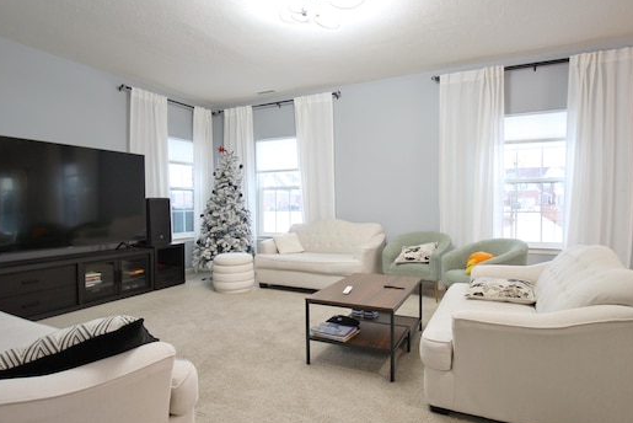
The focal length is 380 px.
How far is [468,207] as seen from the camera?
490cm

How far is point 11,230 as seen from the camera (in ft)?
11.8

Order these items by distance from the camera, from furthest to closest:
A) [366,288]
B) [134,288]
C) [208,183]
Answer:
[208,183]
[134,288]
[366,288]

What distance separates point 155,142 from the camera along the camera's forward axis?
548 cm

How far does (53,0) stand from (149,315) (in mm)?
2946

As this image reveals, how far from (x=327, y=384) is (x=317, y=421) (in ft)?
1.35

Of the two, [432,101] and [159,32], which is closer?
[159,32]

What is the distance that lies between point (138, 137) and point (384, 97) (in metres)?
3.47

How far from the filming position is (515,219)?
485 cm

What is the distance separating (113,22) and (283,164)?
125 inches

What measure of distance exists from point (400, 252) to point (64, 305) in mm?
3894

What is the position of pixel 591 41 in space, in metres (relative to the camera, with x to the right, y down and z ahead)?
(2.95, -1.82, 4.28)

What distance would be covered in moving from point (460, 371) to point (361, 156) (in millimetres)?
4003

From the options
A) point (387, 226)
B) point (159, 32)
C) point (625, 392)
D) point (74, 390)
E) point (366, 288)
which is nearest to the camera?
point (74, 390)

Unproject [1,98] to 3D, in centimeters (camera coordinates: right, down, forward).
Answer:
(-325, -116, 385)

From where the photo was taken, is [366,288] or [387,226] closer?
[366,288]

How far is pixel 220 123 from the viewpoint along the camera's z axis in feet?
21.9

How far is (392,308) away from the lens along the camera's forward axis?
2.47 m

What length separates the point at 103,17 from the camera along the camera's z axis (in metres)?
3.47

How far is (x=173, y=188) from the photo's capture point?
6013mm

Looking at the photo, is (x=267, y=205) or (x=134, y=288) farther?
(x=267, y=205)

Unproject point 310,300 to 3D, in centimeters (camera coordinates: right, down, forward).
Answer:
(-5, 64, 269)

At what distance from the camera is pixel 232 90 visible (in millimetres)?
5809
